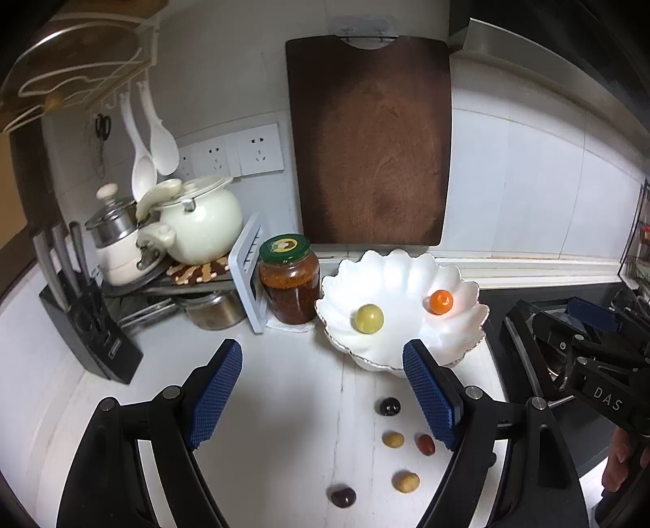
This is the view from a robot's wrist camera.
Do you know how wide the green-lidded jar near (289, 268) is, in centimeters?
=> Roughly 9.4 centimeters.
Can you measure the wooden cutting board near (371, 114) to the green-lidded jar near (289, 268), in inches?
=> It comes to 10.9 inches.
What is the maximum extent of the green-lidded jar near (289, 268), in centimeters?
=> around 15.6 centimeters
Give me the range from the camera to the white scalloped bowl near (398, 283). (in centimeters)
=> Somewhere near 48.3 centimeters.
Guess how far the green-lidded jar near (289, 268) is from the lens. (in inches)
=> 14.8 inches.
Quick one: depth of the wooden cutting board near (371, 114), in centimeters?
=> I'd estimate 32.9 centimeters.
